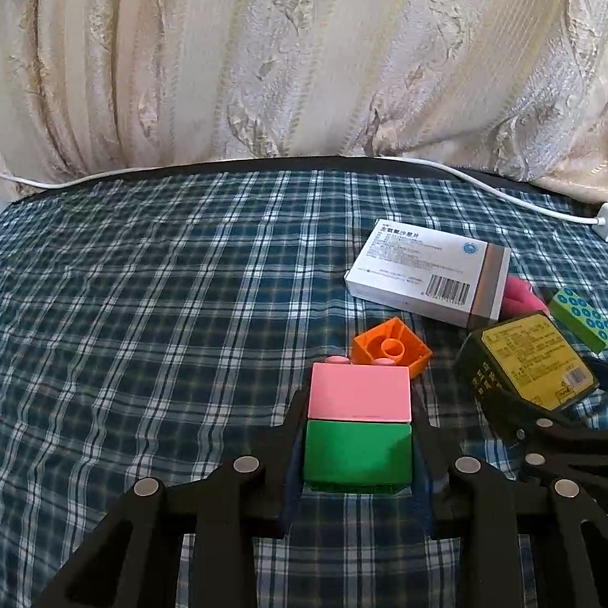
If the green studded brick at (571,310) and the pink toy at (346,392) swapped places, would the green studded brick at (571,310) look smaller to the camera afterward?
no
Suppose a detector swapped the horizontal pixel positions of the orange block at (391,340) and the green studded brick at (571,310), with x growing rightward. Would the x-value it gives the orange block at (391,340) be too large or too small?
too large
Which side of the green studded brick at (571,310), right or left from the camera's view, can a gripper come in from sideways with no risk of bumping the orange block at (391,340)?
right
